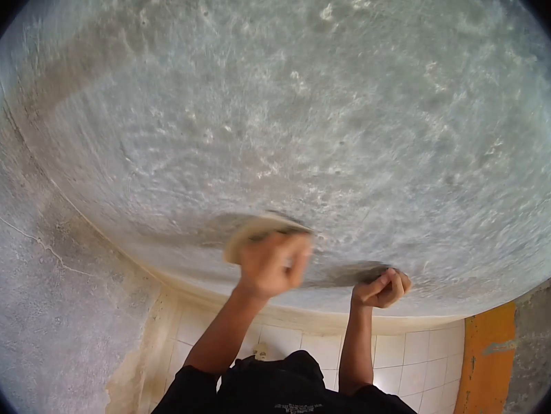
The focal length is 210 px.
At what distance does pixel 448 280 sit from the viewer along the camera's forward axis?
0.317 metres

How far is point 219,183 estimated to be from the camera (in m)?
0.225

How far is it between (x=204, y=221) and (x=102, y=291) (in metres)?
0.759

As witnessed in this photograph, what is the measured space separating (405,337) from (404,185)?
1792 mm

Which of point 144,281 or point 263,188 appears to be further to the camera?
point 144,281

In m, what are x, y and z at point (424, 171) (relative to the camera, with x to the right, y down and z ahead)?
(0.129, -0.032, 0.150)

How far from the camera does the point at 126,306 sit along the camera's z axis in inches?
30.99

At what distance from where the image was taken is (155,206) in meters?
0.304

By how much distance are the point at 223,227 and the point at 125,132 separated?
0.619 feet

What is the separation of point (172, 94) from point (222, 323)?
32.2cm

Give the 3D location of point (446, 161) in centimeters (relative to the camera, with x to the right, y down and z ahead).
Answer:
(14.4, -4.0, 13.2)

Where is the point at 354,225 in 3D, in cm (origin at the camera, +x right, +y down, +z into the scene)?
(9.3, 2.2, 23.6)

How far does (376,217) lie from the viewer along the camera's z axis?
0.702 feet

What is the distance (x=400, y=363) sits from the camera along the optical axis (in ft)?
3.727

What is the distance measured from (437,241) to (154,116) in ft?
1.183

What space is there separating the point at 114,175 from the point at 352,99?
0.331 m

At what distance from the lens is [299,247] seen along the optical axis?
239 mm

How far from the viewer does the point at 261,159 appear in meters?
0.184

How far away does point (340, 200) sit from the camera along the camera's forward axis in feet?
0.678
